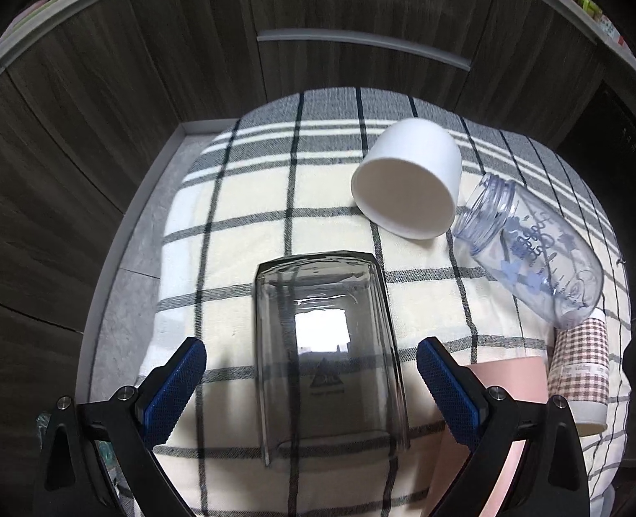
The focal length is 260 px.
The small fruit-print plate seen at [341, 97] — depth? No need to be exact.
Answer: no small fruit-print plate in this image
